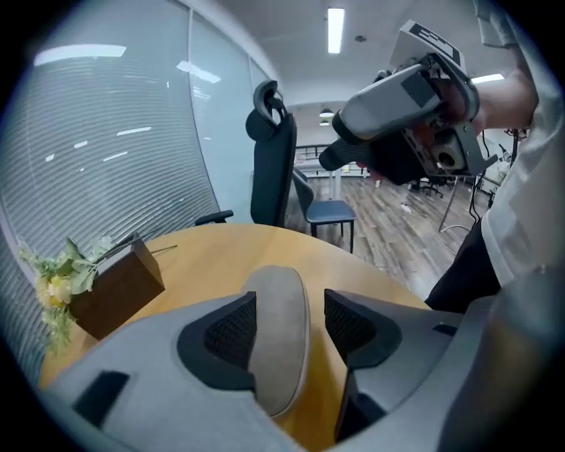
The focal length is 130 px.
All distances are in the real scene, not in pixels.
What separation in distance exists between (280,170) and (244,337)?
0.324 metres

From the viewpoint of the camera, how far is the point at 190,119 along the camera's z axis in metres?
0.605

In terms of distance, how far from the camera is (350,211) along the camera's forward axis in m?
1.021

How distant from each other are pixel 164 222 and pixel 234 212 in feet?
2.092

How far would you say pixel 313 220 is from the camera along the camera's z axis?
38.18 inches

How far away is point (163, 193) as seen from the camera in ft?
1.782

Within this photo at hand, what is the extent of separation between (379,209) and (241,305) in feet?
7.797

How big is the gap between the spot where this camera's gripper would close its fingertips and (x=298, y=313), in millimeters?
27

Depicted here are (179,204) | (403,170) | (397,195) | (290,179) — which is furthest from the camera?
(397,195)

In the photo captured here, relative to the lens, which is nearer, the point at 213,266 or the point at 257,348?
the point at 257,348

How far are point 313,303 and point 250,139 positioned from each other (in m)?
1.684

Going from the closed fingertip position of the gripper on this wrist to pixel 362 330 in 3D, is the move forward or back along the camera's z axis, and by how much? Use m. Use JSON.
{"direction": "back", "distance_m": 0.061}

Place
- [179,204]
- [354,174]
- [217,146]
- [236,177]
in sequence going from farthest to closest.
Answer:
1. [354,174]
2. [236,177]
3. [217,146]
4. [179,204]

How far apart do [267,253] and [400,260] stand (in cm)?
137.1

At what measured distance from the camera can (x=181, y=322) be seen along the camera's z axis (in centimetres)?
4.1

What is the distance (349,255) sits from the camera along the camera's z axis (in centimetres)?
21.7

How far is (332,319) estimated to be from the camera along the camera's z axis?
0.076 meters

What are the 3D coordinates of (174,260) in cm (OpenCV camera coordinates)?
(-26.7, 8.3, 25.9)

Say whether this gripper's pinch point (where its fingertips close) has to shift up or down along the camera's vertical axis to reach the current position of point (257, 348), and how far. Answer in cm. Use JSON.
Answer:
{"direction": "down", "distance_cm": 3.4}

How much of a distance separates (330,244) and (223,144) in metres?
1.169

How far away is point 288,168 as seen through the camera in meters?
0.297

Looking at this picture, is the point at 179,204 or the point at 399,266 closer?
the point at 179,204

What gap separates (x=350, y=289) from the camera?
0.531 feet

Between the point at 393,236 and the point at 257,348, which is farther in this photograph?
the point at 393,236

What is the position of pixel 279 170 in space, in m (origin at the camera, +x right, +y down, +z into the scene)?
(-0.016, -0.139, 0.319)

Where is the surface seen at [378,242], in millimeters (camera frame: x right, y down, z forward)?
(1000, 176, 1269)

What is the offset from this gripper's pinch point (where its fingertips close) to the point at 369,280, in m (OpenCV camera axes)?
(0.114, 0.026, 0.057)
